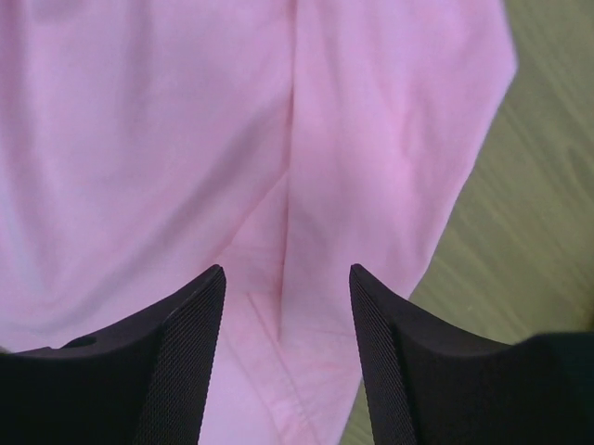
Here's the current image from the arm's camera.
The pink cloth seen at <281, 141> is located 72 millimeters from the end effector's fingertips.
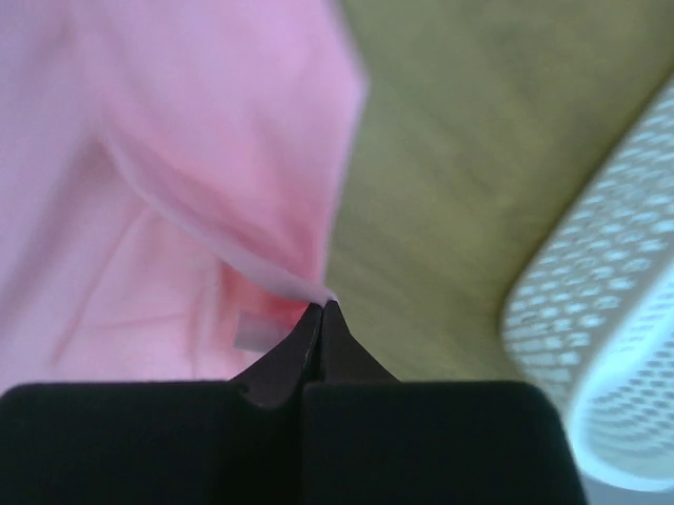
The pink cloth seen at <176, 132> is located 99 millimeters from the end effector's fingertips.
